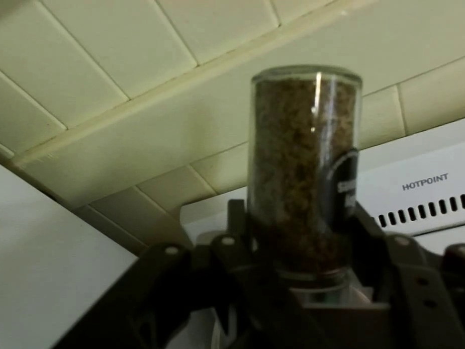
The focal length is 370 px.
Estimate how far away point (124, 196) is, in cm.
50.0
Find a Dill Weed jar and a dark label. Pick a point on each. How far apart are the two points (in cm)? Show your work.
Dill Weed jar: at (306, 96), depth ≈ 12.8 cm
Dark label: at (338, 187), depth ≈ 13.4 cm
Difference across the image ≈ 3.4 cm
Depth difference = 13.4 − 12.8 = 0.6 cm
Straight-line distance = √(difference across the image² + depth difference²) = √(3.4² + 0.6²) = 3.5 cm
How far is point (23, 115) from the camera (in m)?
0.390
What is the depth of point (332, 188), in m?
0.133
